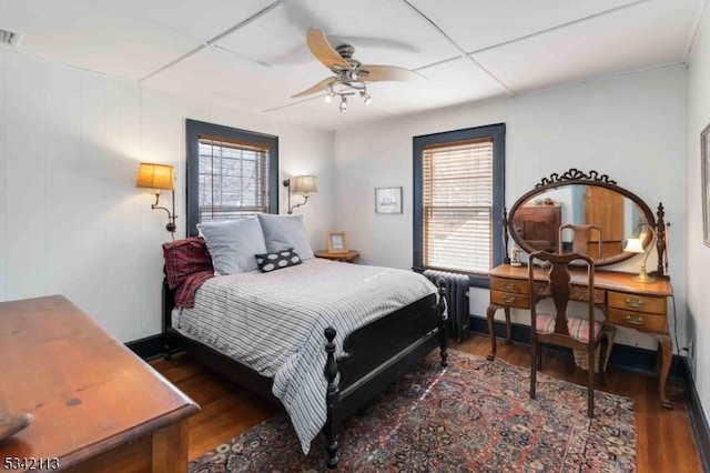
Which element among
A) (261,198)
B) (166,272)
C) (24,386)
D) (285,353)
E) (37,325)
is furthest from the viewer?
(261,198)

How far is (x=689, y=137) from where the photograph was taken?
2590 mm

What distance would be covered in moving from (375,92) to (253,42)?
1.32 meters

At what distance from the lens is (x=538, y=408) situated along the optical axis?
2.41 m

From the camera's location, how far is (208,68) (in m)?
2.74

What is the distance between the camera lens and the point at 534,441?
6.81 feet

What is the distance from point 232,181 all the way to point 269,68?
1491 millimetres

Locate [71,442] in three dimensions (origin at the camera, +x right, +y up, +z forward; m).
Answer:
(-0.55, -0.40, 0.71)

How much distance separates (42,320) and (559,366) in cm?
344

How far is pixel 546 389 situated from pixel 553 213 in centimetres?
153

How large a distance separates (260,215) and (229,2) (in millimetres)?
2023

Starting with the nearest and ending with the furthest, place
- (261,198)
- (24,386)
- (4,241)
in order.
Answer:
(24,386)
(4,241)
(261,198)

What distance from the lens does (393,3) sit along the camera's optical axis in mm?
1896

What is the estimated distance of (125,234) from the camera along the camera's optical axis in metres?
3.11

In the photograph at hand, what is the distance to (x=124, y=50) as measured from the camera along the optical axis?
2.46 metres

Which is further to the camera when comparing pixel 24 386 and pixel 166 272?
pixel 166 272

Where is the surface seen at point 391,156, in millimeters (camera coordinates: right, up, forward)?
(437, 975, 4402)

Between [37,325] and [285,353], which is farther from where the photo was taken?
[285,353]

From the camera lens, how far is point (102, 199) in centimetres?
297

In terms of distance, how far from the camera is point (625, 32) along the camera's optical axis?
2.21 meters

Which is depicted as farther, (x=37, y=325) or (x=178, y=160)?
(x=178, y=160)

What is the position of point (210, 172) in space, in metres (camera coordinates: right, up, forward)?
(-1.47, 0.65, 3.68)

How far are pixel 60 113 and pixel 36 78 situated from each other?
258 mm
